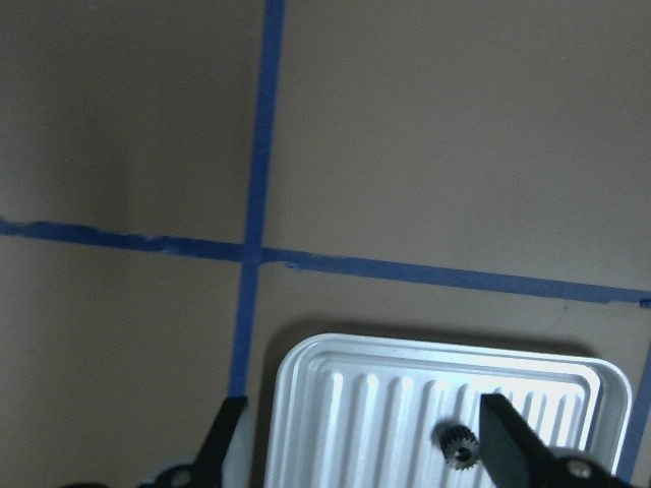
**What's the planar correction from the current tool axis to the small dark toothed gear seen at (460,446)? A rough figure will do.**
The gripper should go 2 in to the right and 3 in down.

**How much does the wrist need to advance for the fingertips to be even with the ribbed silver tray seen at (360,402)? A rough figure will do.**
Around 4 in to go.

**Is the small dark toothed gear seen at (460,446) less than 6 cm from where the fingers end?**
No.

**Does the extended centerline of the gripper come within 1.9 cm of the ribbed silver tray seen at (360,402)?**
No.

